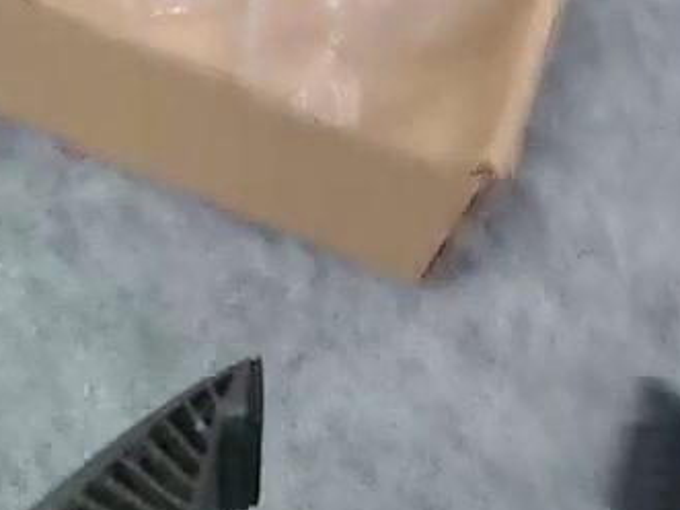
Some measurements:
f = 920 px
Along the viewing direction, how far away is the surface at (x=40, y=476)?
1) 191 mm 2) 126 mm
1
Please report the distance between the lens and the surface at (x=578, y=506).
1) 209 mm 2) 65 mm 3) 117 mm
1
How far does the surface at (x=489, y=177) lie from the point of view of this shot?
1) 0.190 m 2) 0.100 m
1
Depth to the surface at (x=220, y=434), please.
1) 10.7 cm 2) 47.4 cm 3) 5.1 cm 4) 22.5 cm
1
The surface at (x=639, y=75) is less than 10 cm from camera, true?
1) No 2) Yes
1
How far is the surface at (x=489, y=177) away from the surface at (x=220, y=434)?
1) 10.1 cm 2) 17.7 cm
1
